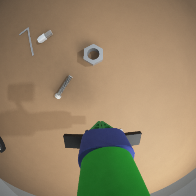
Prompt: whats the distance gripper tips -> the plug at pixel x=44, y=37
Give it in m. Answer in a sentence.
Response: From the end effector fingertips to the plug at pixel x=44, y=37 it is 0.193 m.

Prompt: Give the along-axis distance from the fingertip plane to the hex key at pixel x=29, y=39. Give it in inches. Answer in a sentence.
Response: Only counting the approach direction, the hex key at pixel x=29, y=39 is forward of the fingertip plane by 1.5 in.

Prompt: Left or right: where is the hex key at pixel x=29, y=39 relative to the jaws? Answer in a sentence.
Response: The hex key at pixel x=29, y=39 is positioned to the gripper's left.

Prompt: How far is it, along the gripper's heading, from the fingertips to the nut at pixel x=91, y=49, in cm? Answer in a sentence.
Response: Along the gripper's pointing direction, the nut at pixel x=91, y=49 lies ahead of the fingertips by 2.8 cm.

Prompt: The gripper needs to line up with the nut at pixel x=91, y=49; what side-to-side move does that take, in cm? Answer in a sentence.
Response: Measured left/right from the fingertips, the nut at pixel x=91, y=49 sits 1.4 cm left.

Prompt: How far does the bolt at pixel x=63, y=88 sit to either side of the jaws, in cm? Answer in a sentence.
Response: The left-right offset of the bolt at pixel x=63, y=88 with respect to the end effector is 6.5 cm left.

